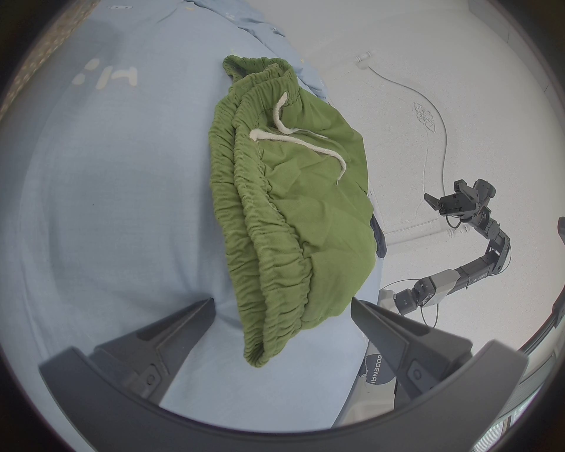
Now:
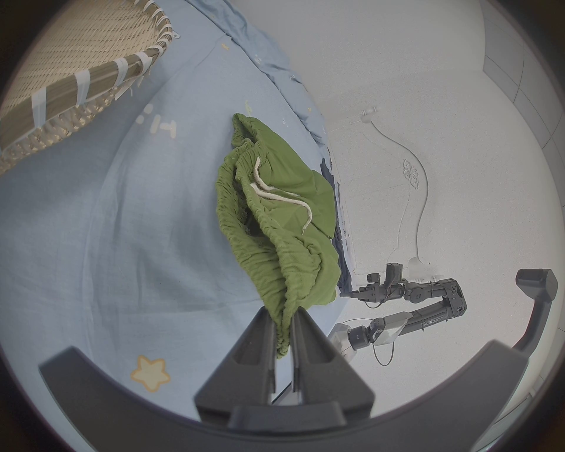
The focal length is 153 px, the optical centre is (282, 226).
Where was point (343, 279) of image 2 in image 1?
[378, 241]
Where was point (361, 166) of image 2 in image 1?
[370, 116]
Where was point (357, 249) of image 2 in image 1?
[382, 206]
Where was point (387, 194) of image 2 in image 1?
[405, 142]
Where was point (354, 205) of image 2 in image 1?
[370, 159]
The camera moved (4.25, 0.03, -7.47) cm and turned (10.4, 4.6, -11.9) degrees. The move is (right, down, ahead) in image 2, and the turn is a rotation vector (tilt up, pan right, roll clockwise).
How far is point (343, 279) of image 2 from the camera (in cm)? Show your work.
Match in image 1: (378, 241)
Lens distortion: too large to triangulate
Depth ≈ 63.3 cm
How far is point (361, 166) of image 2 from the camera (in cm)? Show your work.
Match in image 1: (370, 116)
Lens distortion: too large to triangulate
Depth ≈ 101.3 cm
